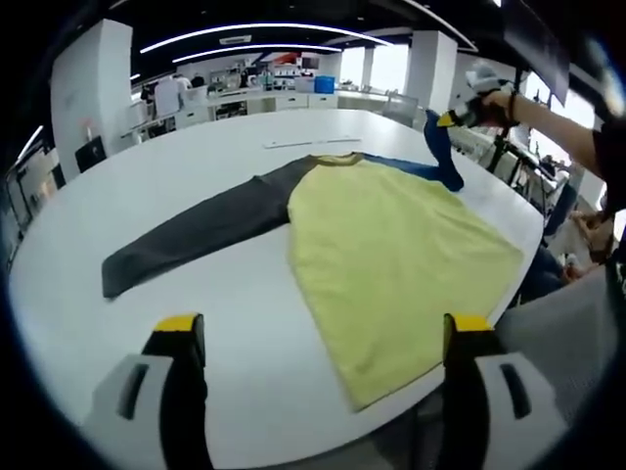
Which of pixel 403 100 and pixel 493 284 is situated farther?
pixel 403 100

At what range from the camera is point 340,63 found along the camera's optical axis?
16.158 feet

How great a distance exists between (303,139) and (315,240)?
427 mm

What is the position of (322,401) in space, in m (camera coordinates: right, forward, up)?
(0.000, 0.123, -0.137)

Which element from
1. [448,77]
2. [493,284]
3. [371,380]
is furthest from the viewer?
[448,77]

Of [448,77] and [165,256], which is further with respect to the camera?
[448,77]

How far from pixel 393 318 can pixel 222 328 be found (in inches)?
6.57

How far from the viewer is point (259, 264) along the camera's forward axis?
22.7 centimetres

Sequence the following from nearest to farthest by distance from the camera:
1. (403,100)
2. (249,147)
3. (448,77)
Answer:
(249,147) < (403,100) < (448,77)

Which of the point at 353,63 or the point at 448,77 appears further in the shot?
the point at 353,63

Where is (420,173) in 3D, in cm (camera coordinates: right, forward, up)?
(23.5, 44.3, 13.6)

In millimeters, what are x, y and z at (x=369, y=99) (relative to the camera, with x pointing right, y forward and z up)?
(724, 2650, 2012)

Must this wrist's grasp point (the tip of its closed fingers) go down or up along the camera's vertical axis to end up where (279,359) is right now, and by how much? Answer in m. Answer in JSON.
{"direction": "down", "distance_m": 0.060}

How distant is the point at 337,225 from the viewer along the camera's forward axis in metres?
0.279

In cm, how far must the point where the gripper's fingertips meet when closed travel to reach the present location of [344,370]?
7.4

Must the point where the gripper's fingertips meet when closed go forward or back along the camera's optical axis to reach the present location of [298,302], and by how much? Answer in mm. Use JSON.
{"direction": "forward", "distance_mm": 72}

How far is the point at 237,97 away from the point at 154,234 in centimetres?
272.3

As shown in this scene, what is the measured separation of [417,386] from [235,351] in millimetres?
166

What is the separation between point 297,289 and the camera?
207mm

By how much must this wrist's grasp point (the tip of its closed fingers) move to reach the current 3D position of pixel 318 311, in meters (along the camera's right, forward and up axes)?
(-0.001, 0.064, -0.027)

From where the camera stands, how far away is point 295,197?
1.060 ft

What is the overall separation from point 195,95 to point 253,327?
8.205ft

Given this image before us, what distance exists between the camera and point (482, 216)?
339 millimetres

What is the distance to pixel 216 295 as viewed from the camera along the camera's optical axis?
0.191 metres

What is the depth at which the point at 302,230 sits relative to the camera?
0.268m

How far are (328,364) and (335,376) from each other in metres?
0.013

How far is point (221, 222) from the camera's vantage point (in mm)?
274
